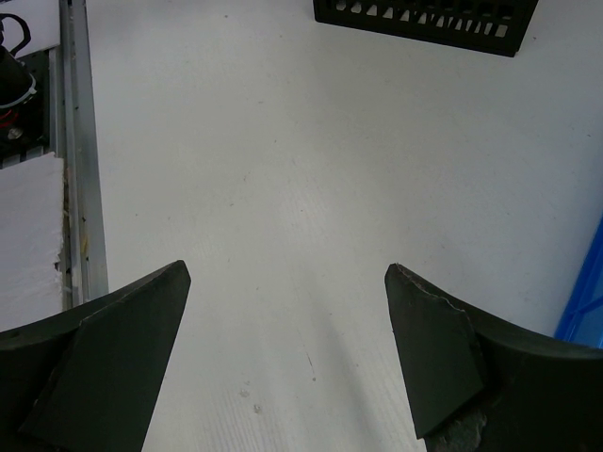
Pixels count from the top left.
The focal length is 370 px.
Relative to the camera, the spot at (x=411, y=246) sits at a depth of 13 in.
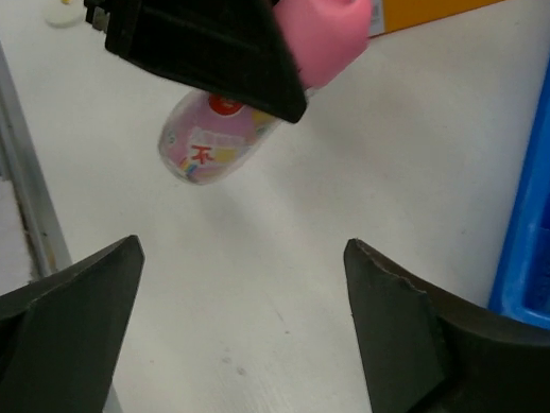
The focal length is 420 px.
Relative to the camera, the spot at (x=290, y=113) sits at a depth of 7 in.
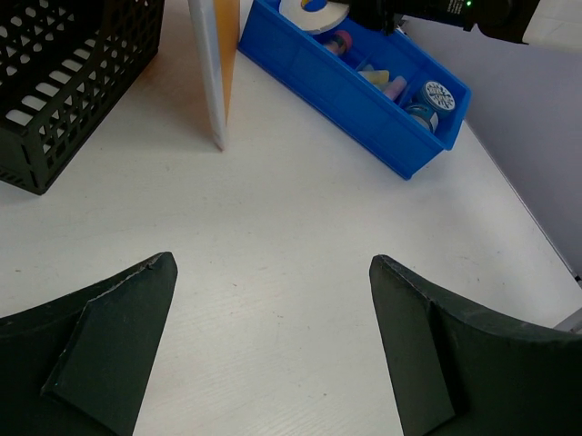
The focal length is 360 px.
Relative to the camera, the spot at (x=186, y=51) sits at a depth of 19 in.
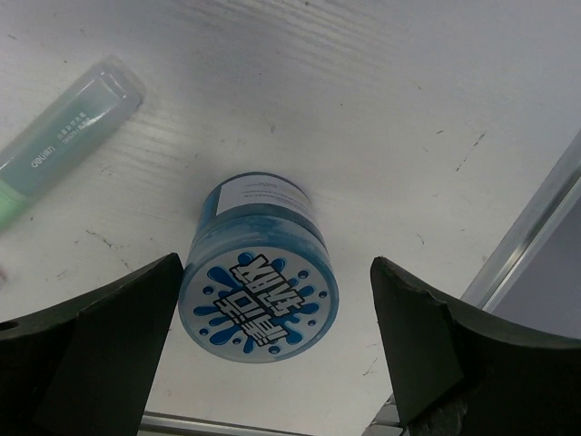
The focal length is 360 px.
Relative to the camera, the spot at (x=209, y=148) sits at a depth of 7 in.
